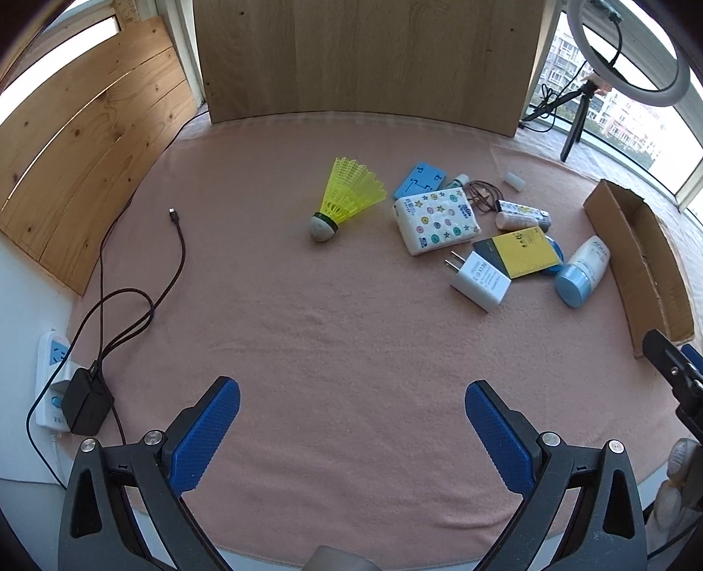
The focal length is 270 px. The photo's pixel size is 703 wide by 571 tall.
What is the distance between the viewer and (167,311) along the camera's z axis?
23.2 centimetres

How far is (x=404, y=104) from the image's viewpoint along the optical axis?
1.220 ft

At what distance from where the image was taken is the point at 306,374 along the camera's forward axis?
20.8cm

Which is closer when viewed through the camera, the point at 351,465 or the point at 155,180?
the point at 351,465

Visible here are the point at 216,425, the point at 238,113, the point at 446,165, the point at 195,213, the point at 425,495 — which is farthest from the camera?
the point at 238,113

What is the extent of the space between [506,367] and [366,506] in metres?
0.167

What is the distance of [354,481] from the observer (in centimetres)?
16.9

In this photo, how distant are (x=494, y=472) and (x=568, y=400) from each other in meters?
0.107

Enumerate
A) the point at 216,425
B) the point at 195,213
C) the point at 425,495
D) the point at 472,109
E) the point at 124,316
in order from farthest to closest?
the point at 472,109 > the point at 195,213 > the point at 124,316 > the point at 425,495 > the point at 216,425

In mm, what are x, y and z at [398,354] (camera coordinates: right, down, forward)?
(38, 56, 215)

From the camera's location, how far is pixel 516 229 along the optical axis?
264mm

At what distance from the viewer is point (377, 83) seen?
34.5cm

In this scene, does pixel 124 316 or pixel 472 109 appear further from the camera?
pixel 472 109

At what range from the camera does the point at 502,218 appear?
26.4 cm

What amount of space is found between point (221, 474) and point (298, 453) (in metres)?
0.072

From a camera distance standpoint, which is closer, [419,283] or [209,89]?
[419,283]

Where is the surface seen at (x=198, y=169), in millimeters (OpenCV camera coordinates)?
(-225, -174, 332)

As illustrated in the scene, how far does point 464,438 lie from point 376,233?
20.7 cm

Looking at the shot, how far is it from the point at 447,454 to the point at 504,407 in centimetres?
13.6

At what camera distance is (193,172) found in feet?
1.080

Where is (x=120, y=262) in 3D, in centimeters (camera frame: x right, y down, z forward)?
(-30.1, -3.5, 26.1)

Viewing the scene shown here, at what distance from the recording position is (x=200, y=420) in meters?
0.070
